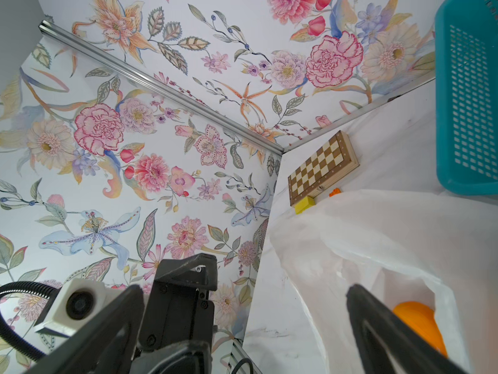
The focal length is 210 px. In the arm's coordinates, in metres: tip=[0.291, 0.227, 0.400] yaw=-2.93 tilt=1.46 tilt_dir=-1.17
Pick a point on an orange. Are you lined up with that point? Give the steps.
Orange: at (413, 312)
Where the gripper would land if lowered vertically: right of the image
Offset right in the image ~ -0.080 m
Offset up in the image ~ 0.078 m
Image right, in the arm's axes = (cos(yaw), sin(yaw)) = (cos(-2.93), sin(-2.93)) = (-0.978, -0.210)
Image up, in the arm's axes = (-sin(yaw), cos(yaw)) = (0.210, -0.978)
Move = offset right * image right + offset up * image up = -0.080 * (-0.978, -0.210) + 0.078 * (0.210, -0.978) = (0.095, -0.059) m
Target = tip + move = (0.291, 0.227) + (0.095, -0.059) = (0.386, 0.168) m
Length of the move = sqrt(0.095**2 + (-0.059)**2) = 0.112 m
Lined up (within 0.02 m)? 0.112 >= 0.02, so no
